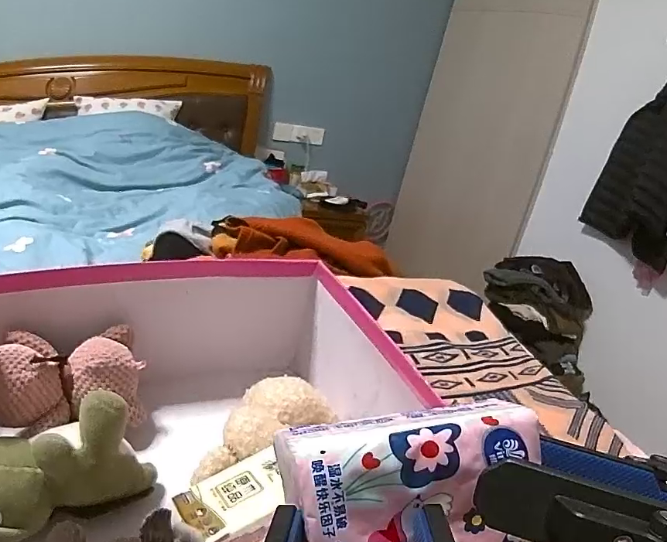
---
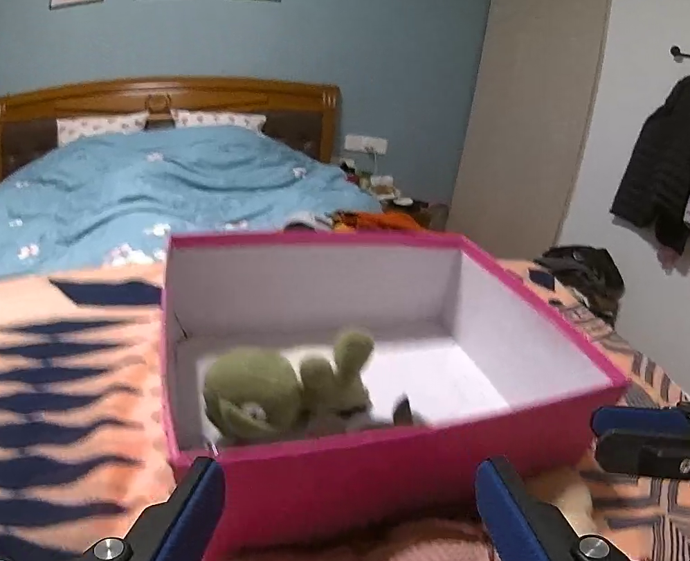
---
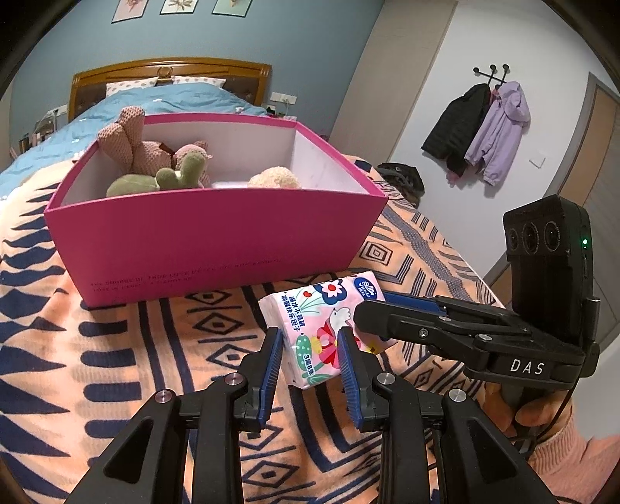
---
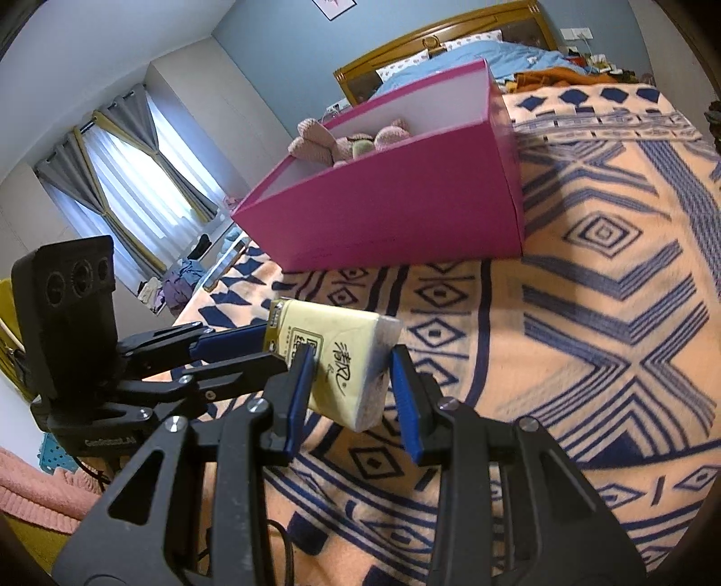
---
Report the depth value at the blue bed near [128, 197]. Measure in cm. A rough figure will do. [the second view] Close to 110 centimeters.
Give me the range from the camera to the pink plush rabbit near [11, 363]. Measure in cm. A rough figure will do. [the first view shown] Close to 24 centimeters.
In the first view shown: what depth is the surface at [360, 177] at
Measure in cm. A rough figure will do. Its depth is about 247 centimeters.
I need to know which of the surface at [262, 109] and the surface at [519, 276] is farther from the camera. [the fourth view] The surface at [262, 109] lies farther out.
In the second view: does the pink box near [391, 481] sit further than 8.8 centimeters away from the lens Yes.
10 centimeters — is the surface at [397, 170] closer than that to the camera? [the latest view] No.
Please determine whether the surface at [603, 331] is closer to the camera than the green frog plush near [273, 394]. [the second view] No.
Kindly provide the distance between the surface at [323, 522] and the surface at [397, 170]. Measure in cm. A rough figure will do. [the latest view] About 23 centimeters, straight-line.
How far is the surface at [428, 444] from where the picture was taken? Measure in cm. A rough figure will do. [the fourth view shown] About 7 centimeters from the camera.
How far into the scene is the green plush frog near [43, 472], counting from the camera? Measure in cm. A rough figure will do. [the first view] About 20 centimeters.
